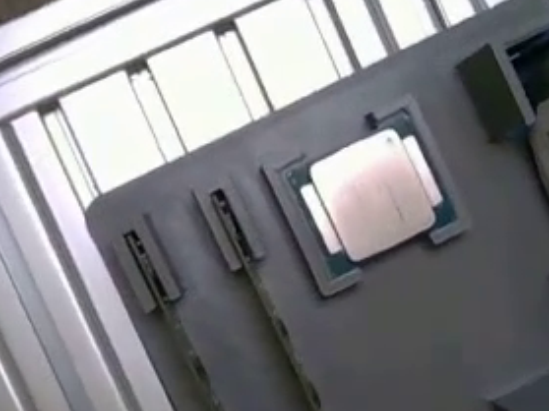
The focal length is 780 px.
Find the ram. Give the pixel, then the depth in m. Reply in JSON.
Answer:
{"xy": [284, 354], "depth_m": 0.313}

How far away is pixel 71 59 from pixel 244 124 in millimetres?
76

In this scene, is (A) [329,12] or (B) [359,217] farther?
(A) [329,12]

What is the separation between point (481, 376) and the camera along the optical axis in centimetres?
31.8

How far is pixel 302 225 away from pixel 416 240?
49 millimetres

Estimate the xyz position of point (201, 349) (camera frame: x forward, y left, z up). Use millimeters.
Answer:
(311, 30, -59)

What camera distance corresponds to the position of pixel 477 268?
32.0 cm

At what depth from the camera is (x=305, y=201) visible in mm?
304

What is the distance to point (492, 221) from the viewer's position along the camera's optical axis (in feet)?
1.054

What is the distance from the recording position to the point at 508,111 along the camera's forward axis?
0.295 metres

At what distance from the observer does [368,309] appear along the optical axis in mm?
315

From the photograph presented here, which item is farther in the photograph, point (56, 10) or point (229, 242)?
point (56, 10)

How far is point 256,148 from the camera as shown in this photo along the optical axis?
1.038 feet

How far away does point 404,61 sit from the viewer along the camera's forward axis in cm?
32.3

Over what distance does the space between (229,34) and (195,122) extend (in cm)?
4.0

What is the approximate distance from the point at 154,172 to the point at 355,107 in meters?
0.085

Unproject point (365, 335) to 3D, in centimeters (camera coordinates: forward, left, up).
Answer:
(31.5, -3.6, -5.3)

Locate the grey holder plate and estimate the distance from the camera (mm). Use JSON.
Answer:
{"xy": [447, 368], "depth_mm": 317}

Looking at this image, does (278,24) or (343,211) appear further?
(278,24)
